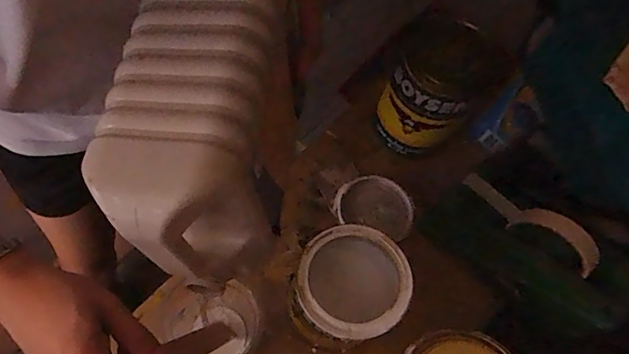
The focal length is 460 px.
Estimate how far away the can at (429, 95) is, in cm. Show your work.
Edge pixels: (477, 28), (387, 144)
True size ~ 17.6 cm
Apparent size = sqrt((477 - 387)**2 + (144 - 28)**2) = 147 px
Distance from the camera = focal length * true size / apparent size = 460 * 17.6 / 147 = 55.1 cm
